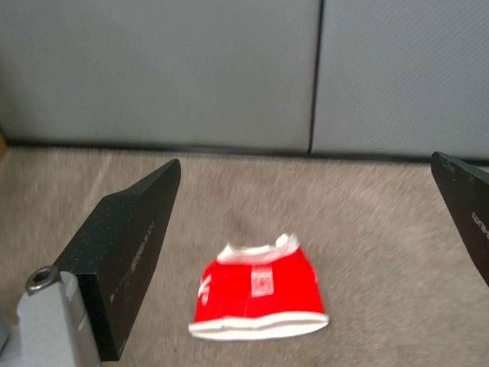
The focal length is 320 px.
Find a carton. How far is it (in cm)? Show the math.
Location: (258, 296)
Opposite edges: (196, 304), (317, 279)
Size in the image = sqrt((317 - 196)**2 + (304 - 279)**2) = 124 px
Real size ~ 15.7 cm
Distance from the camera = focal length * real size / size in the image = 320 * 15.7 / 124 = 40.5 cm
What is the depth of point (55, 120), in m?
0.572
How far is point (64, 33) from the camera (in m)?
0.484
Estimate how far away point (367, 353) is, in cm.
38.9
